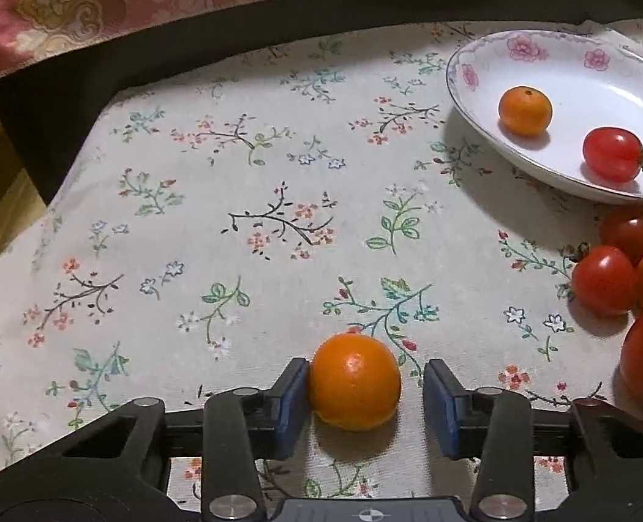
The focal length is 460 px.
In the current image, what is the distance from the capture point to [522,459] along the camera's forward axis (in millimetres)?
70

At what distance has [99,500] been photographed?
0.188 feet

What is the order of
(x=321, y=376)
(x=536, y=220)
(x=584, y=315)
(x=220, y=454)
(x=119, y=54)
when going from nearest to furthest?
(x=220, y=454), (x=321, y=376), (x=584, y=315), (x=536, y=220), (x=119, y=54)

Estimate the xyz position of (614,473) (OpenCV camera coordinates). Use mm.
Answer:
(46, 35, 57)

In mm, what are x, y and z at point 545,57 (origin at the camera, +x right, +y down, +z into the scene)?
(160, -150, 280)

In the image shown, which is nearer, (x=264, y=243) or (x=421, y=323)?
(x=421, y=323)

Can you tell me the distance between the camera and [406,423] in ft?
0.510

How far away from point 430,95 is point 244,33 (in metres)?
0.163

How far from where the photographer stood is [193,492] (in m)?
0.144

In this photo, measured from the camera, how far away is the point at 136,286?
0.683 ft

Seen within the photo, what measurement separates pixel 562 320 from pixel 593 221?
67 mm

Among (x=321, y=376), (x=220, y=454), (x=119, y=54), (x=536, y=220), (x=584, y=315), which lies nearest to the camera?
(x=220, y=454)

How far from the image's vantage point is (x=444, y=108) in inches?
10.89

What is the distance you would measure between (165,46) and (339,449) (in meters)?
0.330

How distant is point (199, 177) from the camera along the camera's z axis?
257mm

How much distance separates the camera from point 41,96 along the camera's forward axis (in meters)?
0.331

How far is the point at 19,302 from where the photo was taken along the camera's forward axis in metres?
0.213

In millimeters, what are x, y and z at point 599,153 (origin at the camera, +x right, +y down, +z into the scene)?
(141, -56, 199)

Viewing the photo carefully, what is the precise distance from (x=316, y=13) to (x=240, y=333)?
0.274 metres

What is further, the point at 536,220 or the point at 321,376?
the point at 536,220

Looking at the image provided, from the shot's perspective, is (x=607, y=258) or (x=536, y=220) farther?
(x=536, y=220)

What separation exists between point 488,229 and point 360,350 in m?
0.102
